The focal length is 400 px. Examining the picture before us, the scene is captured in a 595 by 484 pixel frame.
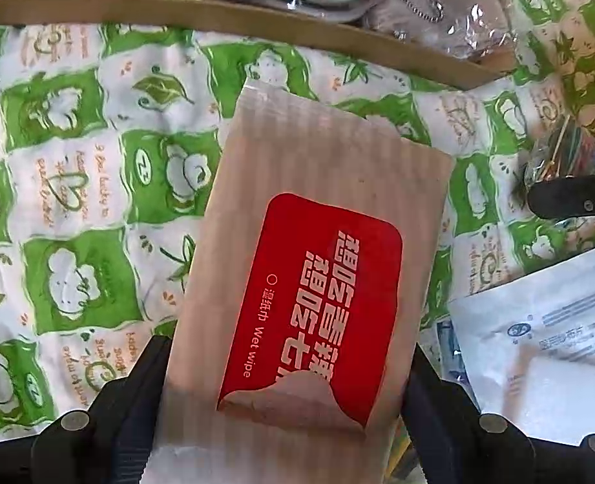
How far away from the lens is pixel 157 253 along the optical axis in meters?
0.142

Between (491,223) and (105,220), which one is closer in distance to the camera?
(105,220)

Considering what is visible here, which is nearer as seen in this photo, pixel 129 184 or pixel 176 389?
pixel 176 389

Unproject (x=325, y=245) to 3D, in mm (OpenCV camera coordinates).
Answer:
(7, 1, 99)

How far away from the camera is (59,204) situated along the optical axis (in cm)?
13.1

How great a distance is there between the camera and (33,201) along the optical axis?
12.7 centimetres

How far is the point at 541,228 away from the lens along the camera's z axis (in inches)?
7.72

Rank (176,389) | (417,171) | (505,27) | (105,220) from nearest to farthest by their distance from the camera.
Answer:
(176,389)
(417,171)
(105,220)
(505,27)

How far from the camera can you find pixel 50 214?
12.9cm

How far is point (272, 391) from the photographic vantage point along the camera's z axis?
89 mm

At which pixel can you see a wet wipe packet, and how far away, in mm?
(300,312), 94 mm

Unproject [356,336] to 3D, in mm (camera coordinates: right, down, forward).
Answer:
(14, 23, 95)

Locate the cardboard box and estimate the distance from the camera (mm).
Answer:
[221,15], 144 mm

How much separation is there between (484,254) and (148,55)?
18.4cm

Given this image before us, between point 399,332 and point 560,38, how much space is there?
0.847ft

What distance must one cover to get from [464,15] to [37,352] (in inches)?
9.58

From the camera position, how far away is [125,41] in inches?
5.79

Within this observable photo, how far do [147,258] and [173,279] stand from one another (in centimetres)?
1.2

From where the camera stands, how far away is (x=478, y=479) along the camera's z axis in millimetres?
61
